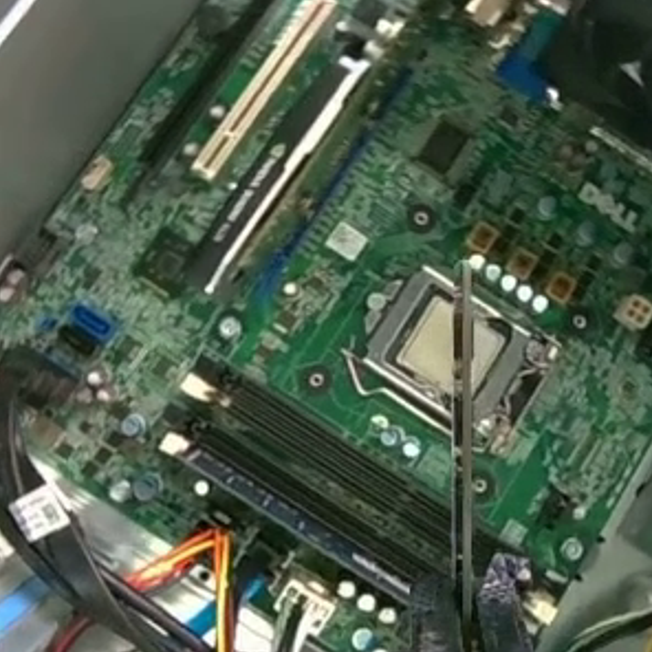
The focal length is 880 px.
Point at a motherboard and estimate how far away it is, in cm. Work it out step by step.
Pixel: (397, 133)
Edge pixels: (128, 110), (636, 487)
Apparent size = √((636 - 128)² + (487 - 110)²) = 633 px
Actual size ≈ 24.8 cm
Depth = focal length × actual size / apparent size = 880 × 24.8 / 633 = 34.5 cm
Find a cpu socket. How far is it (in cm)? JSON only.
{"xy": [413, 333], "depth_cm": 33.6}
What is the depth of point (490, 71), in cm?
35.5
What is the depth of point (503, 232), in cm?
34.8
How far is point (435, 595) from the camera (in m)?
0.154
